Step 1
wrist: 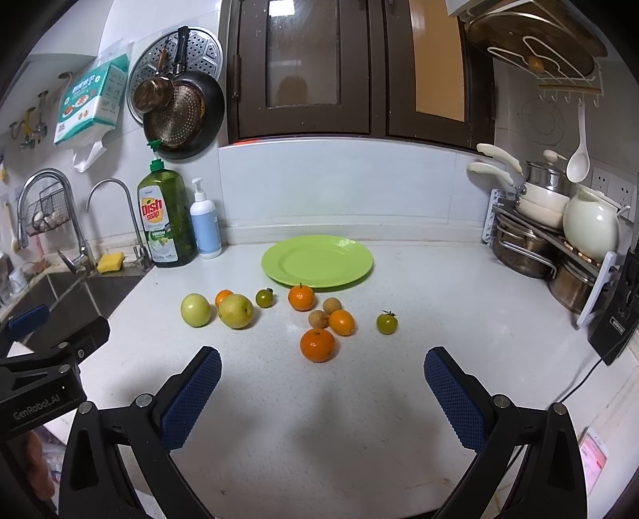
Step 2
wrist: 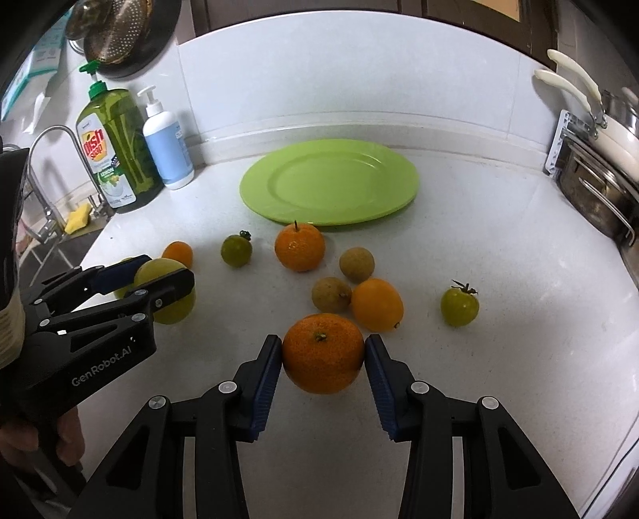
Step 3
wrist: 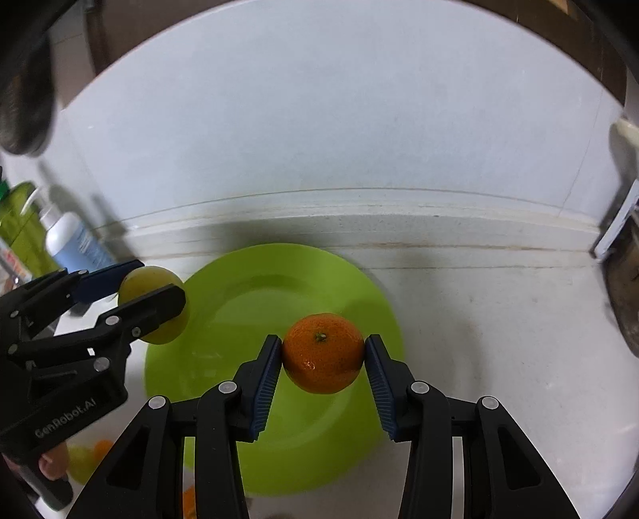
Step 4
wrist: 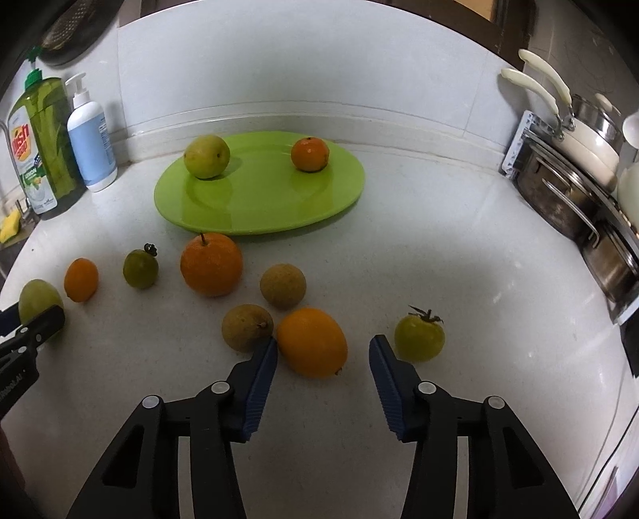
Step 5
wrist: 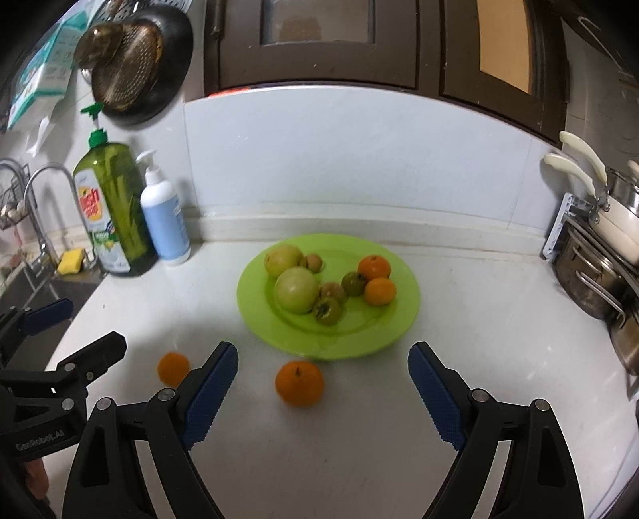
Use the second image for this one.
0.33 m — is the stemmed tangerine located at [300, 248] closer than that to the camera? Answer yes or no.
yes

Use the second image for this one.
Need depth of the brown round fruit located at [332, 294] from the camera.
0.166 m

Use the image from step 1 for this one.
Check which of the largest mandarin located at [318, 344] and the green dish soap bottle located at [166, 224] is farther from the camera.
the green dish soap bottle

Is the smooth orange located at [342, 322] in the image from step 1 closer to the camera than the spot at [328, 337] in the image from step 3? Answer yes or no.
no

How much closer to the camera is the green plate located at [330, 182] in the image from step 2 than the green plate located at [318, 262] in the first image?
0.211 m

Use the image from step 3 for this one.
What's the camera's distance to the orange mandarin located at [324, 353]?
0.105 m

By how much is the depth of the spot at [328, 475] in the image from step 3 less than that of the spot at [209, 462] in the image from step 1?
0.049 m

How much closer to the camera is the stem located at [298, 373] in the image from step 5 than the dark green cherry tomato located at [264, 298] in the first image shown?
0.190 m

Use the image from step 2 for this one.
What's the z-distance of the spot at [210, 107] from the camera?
0.318 m

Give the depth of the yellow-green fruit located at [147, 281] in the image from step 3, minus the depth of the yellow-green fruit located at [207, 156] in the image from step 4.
-0.091 m

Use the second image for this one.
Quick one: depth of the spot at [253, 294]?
0.198 m

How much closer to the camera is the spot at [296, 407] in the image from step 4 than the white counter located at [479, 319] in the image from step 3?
0.080 m

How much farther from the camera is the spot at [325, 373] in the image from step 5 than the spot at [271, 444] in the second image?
0.099 m

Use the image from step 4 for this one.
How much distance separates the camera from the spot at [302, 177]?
0.249 m

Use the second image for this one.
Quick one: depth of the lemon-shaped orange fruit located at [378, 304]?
0.154 m

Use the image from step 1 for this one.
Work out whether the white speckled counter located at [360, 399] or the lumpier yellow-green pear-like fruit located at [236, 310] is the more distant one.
the lumpier yellow-green pear-like fruit

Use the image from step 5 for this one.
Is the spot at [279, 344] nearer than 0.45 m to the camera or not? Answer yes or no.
yes

